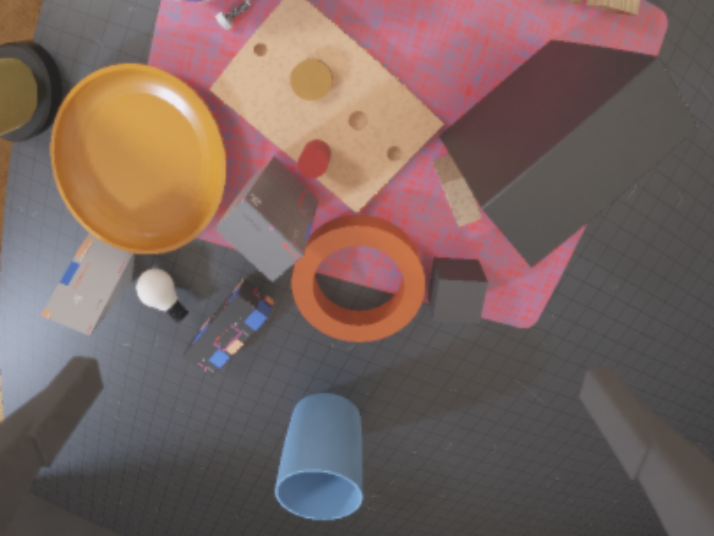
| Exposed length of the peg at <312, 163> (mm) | 29 mm |
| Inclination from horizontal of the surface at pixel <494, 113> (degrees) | 90 deg |
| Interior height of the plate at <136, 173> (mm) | 19 mm |
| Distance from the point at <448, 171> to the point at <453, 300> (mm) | 108 mm |
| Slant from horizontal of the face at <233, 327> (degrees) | 0 deg |
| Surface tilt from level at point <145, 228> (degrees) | 23 deg |
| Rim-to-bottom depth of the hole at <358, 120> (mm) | 6 mm |
